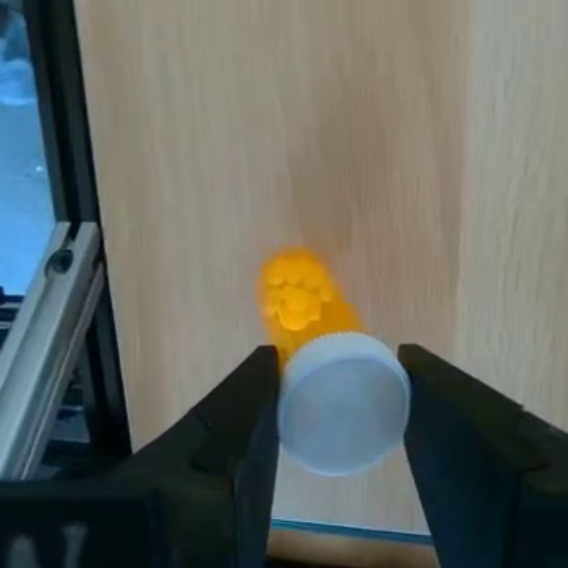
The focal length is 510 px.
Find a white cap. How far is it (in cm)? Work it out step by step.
Pixel: (344, 401)
Edge pixels: (343, 333), (343, 474)
Span in pixels = 474 - 333 = 141 px
Real span ≈ 2.7 cm
Depth = focal length · real span / span in pixels = 510 · 2.7 / 141 = 9.8 cm
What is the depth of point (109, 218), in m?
0.163
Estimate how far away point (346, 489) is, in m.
0.173
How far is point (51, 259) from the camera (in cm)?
20.8
